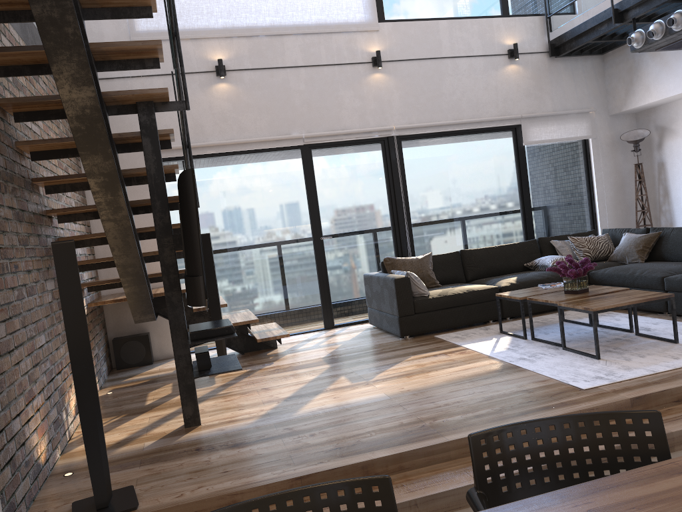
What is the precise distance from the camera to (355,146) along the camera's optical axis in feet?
21.7

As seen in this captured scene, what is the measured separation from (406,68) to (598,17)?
6.82 feet

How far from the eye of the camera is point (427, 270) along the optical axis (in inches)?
239

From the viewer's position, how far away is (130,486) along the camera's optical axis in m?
2.81

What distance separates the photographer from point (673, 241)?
18.7 ft

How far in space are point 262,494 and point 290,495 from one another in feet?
5.06

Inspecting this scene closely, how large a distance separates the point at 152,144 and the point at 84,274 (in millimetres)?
2085

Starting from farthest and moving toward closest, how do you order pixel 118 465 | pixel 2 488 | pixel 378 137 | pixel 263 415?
1. pixel 378 137
2. pixel 263 415
3. pixel 118 465
4. pixel 2 488

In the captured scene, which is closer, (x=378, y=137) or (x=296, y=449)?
(x=296, y=449)

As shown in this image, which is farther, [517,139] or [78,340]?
[517,139]

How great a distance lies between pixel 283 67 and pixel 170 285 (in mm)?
3518

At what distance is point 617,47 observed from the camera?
23.1 ft

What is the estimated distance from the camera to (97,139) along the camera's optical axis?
3309 millimetres

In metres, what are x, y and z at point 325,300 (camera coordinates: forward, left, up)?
(6.55, 0.17, -0.39)

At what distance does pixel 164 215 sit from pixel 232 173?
9.07 ft

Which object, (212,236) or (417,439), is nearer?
(417,439)

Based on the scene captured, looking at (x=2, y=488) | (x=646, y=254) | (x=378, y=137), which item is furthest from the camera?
(x=378, y=137)

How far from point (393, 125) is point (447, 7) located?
157cm

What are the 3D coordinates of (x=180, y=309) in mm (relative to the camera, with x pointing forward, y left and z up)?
(3629, 984, -274)

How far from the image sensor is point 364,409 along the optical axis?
141 inches

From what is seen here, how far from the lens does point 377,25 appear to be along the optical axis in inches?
258

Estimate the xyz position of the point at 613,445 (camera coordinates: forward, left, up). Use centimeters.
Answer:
(145, -67, -44)

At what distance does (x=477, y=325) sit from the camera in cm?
568
